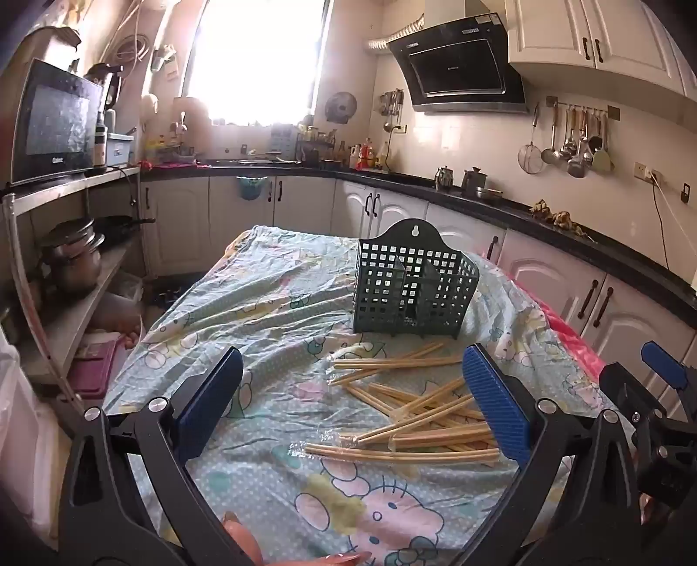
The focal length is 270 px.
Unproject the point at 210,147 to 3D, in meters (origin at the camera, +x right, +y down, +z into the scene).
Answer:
(-1.045, -0.988, 1.672)

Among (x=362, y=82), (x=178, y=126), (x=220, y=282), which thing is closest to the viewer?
(x=220, y=282)

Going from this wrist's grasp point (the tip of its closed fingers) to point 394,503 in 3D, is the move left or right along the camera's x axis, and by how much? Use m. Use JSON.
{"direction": "right", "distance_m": 0.038}

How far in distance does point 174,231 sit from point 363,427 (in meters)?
1.548

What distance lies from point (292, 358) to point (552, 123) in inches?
60.95

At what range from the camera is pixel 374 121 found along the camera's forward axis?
2110 millimetres

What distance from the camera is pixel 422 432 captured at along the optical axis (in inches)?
9.01

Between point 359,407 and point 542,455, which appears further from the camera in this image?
point 359,407

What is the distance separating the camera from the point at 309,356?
0.329 m

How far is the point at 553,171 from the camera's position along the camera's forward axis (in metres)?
0.984

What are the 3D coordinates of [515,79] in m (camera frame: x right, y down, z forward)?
(0.854, -1.011, 0.887)

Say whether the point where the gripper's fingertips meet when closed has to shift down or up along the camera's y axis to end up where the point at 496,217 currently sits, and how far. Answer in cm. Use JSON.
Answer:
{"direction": "up", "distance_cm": 24.1}

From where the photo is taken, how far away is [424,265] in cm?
42.1

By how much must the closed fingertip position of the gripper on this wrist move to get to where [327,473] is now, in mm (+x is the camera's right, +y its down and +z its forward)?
(-17, 134, 56)

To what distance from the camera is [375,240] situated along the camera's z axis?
408 mm

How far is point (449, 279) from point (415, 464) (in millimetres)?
252

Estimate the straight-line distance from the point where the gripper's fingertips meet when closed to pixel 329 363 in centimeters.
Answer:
20.1

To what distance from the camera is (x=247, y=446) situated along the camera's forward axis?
0.199 metres

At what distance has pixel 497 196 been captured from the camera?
1104mm

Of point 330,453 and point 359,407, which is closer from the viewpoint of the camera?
point 330,453

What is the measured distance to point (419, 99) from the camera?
1545mm

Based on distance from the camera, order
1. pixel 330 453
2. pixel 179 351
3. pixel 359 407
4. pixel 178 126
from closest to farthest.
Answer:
pixel 330 453
pixel 359 407
pixel 179 351
pixel 178 126

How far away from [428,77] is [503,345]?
1.743 metres

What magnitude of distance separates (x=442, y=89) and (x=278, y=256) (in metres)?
1.556

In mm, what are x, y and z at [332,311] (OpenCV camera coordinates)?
(-25, 55, 439)

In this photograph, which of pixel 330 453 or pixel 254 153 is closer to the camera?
pixel 330 453

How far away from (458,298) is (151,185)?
1.568 metres
